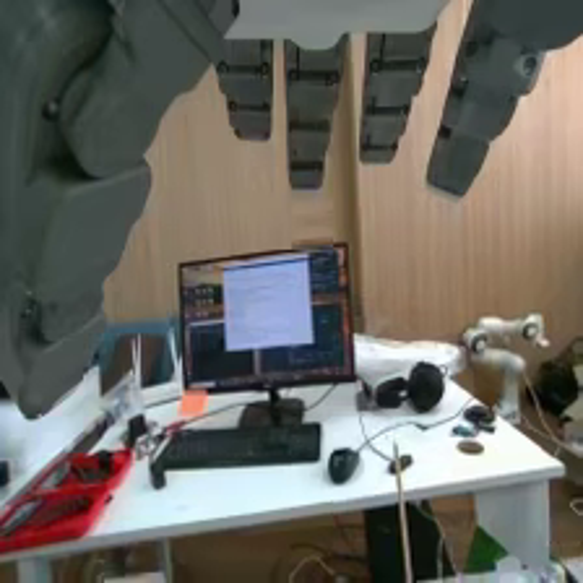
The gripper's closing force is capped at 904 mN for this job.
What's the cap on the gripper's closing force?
The closing force is capped at 904 mN.
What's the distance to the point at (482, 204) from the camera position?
About 2.66 m
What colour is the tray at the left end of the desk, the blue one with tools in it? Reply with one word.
Red
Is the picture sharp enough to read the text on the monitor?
No, the image is too soft and low in resolution for the text to be legible.
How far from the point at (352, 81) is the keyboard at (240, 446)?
About 2.45 m
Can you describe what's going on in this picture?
Dark grey robotic fingers hang into view from the top and left, in front of a white desk against a wood-panelled wall. The desk holds a computer setup with a lit monitor, along with headphones, cables and a tray of tools. A small white robot arm stands near the right end.
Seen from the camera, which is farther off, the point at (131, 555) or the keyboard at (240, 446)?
The point at (131, 555)
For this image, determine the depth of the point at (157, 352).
About 2.36 m
